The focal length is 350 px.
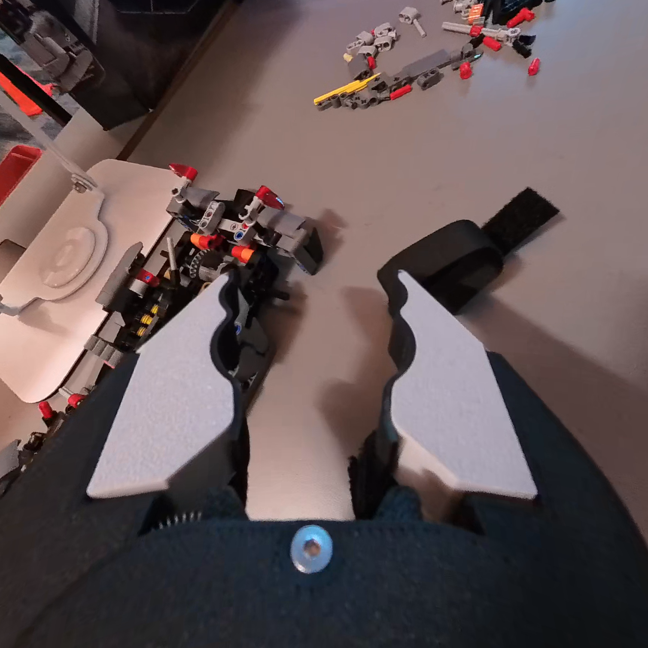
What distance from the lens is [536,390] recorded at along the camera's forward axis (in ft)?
0.53

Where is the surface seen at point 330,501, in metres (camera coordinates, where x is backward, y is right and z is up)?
(-0.173, 0.003, -0.086)

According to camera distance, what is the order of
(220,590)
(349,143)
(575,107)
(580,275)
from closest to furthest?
(220,590) → (580,275) → (575,107) → (349,143)

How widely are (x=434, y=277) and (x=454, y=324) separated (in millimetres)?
75

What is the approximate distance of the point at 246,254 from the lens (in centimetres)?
21.5

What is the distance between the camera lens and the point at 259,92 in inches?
12.56

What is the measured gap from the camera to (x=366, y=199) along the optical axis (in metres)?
0.23

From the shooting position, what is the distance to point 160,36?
36.0 centimetres

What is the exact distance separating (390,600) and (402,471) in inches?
1.12

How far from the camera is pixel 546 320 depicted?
170mm

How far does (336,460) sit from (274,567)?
13.5cm

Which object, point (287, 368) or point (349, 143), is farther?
point (349, 143)

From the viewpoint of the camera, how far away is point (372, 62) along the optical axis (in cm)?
27.4

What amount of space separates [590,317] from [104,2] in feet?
1.54

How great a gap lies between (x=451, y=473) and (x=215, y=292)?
8.6cm

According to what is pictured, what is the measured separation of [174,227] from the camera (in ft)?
0.94

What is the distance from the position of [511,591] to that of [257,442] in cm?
16.3

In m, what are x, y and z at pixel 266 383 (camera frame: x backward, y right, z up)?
(-0.207, -0.034, -0.035)

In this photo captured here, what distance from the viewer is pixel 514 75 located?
22.9 centimetres

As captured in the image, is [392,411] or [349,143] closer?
[392,411]

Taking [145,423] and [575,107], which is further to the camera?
[575,107]

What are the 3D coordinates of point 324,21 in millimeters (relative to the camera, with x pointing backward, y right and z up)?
(-327, 0, 297)

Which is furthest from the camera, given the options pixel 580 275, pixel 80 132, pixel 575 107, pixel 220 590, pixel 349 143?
pixel 80 132
